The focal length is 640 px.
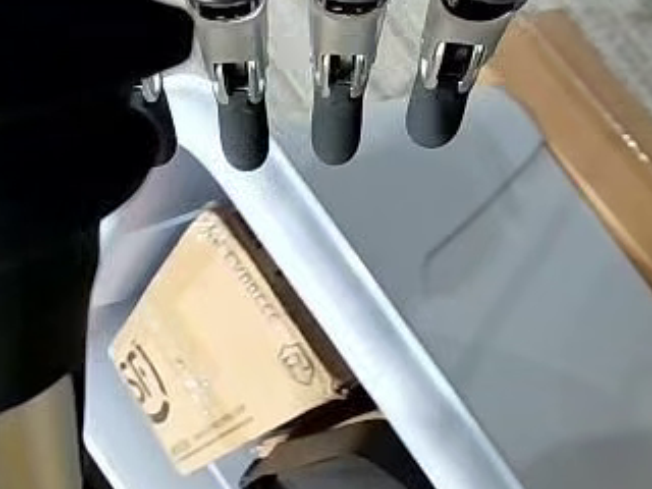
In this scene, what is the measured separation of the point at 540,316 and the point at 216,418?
0.225 m

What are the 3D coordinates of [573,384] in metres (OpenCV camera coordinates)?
(0.125, 0.070, 0.325)

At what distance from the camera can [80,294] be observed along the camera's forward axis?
0.220ft

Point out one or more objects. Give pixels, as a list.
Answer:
- box (547, 335)

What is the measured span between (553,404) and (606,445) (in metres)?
0.041

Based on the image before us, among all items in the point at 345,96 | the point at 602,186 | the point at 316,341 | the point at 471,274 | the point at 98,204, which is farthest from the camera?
the point at 602,186

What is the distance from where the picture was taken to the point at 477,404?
0.261m

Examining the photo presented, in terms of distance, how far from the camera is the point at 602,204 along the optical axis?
16.85 inches

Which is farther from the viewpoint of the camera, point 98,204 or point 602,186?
point 602,186

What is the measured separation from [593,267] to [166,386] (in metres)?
0.303

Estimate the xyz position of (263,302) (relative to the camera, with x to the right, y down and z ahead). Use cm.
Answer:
(-3.4, 3.2, 34.8)

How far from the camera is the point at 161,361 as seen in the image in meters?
0.455

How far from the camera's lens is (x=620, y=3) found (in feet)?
1.627

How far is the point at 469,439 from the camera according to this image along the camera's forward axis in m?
0.252

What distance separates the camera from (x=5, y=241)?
5.6 centimetres

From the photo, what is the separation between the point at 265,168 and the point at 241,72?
0.101m

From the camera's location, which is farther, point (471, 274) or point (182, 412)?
point (182, 412)

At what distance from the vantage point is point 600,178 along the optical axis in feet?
1.434
